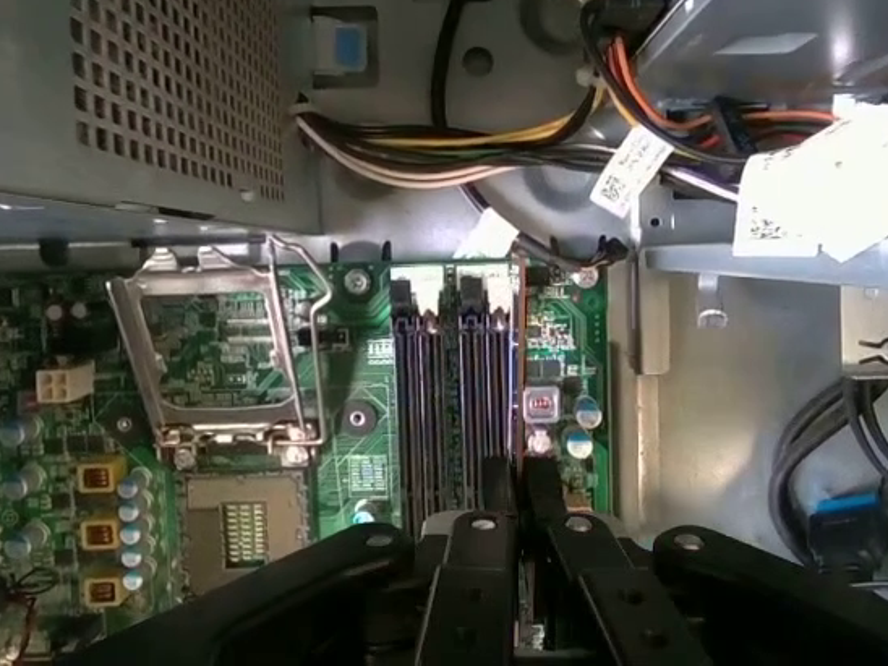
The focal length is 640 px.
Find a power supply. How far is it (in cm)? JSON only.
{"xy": [111, 34], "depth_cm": 8.6}
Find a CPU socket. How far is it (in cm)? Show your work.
Location: (242, 525)
Opposite edges: (185, 534), (307, 532)
Apparent size = √((307 - 185)² + (534 - 532)²) = 122 px
Real size ≈ 3.9 cm
Distance from the camera = focal length · real size / apparent size = 640 · 3.9 / 122 = 20.5 cm
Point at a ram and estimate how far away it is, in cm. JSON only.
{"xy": [512, 371], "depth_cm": 19.9}
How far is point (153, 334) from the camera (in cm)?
20.3
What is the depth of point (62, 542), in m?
0.21
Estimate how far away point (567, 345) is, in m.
0.20
